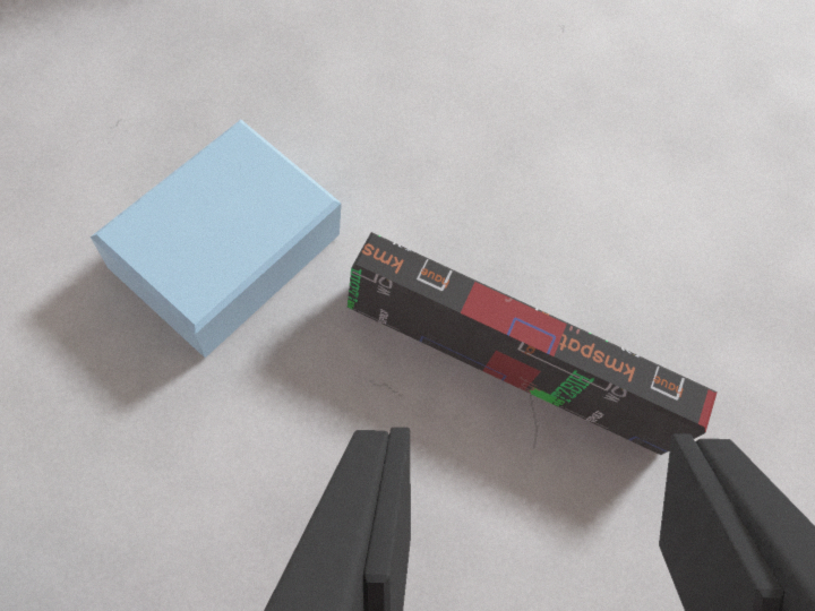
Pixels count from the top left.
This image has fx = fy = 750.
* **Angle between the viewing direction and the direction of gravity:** 24°
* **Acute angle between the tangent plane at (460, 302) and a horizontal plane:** 0°
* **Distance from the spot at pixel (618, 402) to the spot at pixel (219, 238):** 9 centimeters
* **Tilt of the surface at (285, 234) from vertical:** 89°
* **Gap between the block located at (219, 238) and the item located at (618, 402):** 1 centimeter
